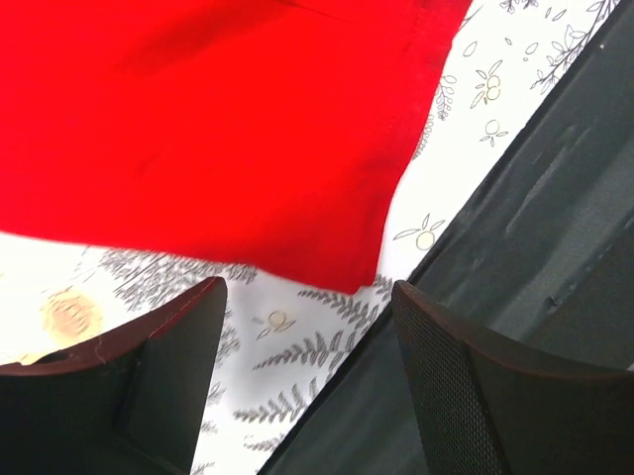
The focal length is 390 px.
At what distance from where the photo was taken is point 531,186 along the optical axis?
161mm

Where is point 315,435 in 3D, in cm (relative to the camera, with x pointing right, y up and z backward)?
(0.3, -9.9, -19.6)

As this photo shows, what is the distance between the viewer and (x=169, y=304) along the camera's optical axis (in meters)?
0.112

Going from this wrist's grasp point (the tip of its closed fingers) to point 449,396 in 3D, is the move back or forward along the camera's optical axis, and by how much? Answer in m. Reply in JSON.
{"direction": "back", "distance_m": 0.062}

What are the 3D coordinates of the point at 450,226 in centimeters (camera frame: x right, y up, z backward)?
(6.0, 0.6, -16.5)

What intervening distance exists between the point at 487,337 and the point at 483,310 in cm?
9.9

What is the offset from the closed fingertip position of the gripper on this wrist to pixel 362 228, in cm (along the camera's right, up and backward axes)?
(2.3, 2.3, -0.8)

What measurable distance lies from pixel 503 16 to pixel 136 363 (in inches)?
6.42

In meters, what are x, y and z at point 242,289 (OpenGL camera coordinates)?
(-0.029, -0.021, -0.168)

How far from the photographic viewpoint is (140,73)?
137mm

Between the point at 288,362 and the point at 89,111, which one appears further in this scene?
the point at 288,362

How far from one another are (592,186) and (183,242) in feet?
0.566

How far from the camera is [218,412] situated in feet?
0.615

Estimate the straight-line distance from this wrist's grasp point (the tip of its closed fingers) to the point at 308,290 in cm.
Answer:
2.1

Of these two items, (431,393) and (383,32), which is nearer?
(431,393)

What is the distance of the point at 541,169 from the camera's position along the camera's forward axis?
0.159 meters

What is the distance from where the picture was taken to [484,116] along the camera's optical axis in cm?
15.1

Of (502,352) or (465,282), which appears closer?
(502,352)

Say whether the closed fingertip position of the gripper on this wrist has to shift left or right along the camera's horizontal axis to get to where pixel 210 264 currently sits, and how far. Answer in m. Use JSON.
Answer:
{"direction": "left", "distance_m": 0.040}

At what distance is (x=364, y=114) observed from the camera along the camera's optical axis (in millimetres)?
145

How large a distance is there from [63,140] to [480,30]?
0.160 meters

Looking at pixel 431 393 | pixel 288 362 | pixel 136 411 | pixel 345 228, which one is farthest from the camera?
pixel 288 362

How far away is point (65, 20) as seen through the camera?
0.420ft

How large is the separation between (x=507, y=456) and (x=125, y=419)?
69mm

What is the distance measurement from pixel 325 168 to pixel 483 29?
7.7cm

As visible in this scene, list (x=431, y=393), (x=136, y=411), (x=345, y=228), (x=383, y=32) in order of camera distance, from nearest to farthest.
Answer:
(x=136, y=411) < (x=431, y=393) < (x=383, y=32) < (x=345, y=228)

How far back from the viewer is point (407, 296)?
0.125 metres
